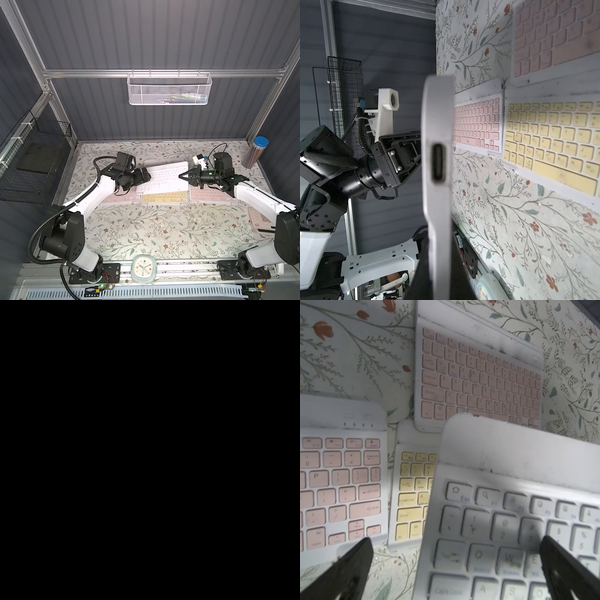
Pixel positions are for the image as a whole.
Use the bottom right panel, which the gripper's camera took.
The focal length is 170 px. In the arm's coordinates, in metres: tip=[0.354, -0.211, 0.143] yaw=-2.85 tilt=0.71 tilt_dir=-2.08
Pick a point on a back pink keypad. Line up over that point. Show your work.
Back pink keypad: pixel (474, 375)
Spot straight below the gripper: (455, 544)
Error right in the image ≈ 0.103 m
Error up in the image ≈ 0.152 m
Image right, in the arm's axes = (cos(yaw), sin(yaw)) = (cos(-2.85), sin(-2.85)) = (-0.958, -0.287)
Image up, in the arm's axes = (-sin(yaw), cos(yaw)) = (0.287, -0.958)
Move = error right × image right + error up × image up = 0.103 × (-0.958, -0.287) + 0.152 × (0.287, -0.958) = (-0.055, -0.175) m
Goal = tip + move = (0.354, -0.211) + (-0.055, -0.175) = (0.299, -0.386) m
Length of the move = √((-0.055)² + (-0.175)²) = 0.183 m
Lined up before the move (within 0.02 m)? 0.183 ≥ 0.02, so no
